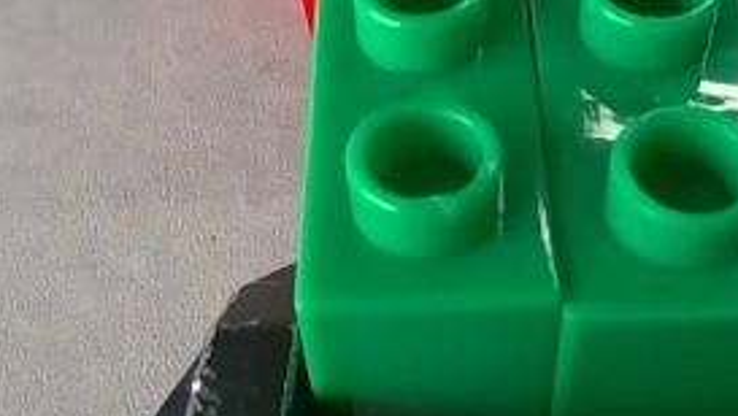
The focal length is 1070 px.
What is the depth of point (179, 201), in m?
0.121
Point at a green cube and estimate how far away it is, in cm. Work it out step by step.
Position in the image: (425, 268)
Edge pixels: (304, 199), (542, 199)
Size in pixels = 542 − 304 = 238 px
Physical size ≈ 1.6 cm
Depth = focal length × physical size ÷ size in pixels = 1070 × 1.6 ÷ 238 = 7.2 cm
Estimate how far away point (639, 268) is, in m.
0.068
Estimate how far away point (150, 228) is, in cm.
11.9
